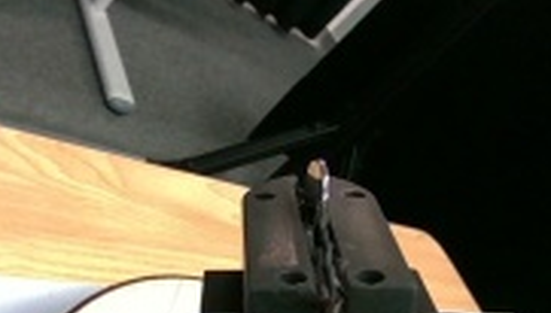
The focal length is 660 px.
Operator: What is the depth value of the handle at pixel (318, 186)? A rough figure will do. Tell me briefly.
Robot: That's 0.1 metres.
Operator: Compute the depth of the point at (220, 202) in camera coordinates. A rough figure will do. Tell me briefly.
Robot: 0.4 metres, roughly.
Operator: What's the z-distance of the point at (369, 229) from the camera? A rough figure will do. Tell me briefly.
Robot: It's about 0.1 metres away.
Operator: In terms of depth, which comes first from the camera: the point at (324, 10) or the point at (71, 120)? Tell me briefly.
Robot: The point at (71, 120), I think.
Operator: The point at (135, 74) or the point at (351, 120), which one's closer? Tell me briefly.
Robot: The point at (351, 120) is closer.
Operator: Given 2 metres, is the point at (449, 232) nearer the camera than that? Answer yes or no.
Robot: yes
